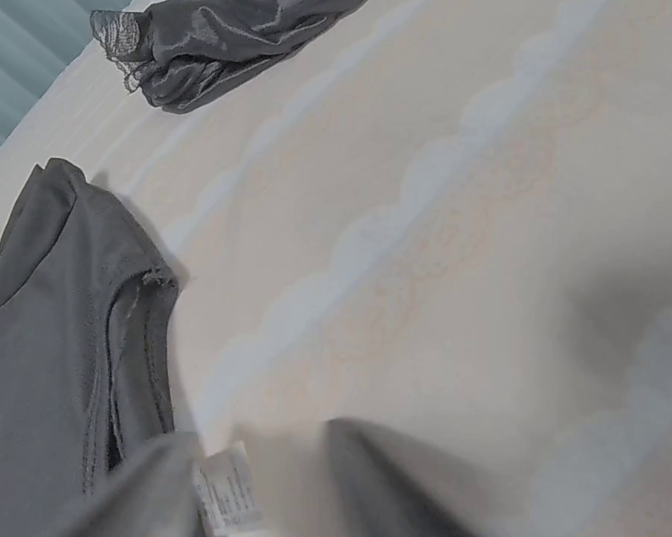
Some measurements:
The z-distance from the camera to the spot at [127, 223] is 15.9 centimetres.
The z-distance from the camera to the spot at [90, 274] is 16.2 centimetres.
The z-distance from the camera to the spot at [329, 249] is 11.9 centimetres.
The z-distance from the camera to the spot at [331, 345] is 10.4 centimetres.
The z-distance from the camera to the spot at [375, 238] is 11.4 centimetres.
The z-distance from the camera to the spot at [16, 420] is 14.2 centimetres.
